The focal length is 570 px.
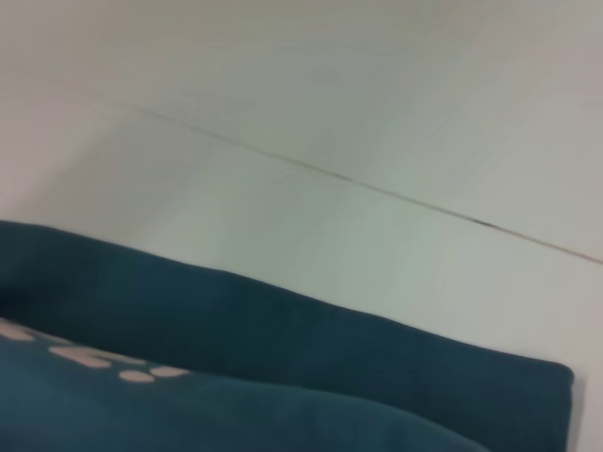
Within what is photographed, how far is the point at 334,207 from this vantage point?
0.409m

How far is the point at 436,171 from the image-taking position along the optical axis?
0.422 metres

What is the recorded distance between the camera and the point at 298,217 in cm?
40.6

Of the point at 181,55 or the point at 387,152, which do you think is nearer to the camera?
the point at 387,152

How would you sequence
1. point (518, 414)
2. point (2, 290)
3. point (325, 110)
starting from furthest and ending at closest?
point (325, 110)
point (2, 290)
point (518, 414)

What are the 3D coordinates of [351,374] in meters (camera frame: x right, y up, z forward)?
(0.025, -0.083, 0.322)

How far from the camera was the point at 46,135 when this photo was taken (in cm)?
50.4

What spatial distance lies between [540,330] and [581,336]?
0.022 metres

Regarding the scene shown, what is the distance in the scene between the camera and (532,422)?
11.61 inches

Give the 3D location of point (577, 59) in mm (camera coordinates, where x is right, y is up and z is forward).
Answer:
(228, 142, 488)

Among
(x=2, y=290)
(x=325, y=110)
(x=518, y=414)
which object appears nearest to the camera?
(x=518, y=414)

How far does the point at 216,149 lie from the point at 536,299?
267mm

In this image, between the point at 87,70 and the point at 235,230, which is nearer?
the point at 235,230

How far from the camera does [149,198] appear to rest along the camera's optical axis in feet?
1.431

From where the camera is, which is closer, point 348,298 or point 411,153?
point 348,298

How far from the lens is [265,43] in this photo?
1.843 ft

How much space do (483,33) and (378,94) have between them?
0.127 m

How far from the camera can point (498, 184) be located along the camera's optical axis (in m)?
0.406

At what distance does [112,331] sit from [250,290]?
88 millimetres

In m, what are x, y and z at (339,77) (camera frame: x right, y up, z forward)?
(0.029, 0.134, 0.511)

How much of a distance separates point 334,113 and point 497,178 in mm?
145

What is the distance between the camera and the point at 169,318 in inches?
14.11

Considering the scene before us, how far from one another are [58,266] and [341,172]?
0.212 meters
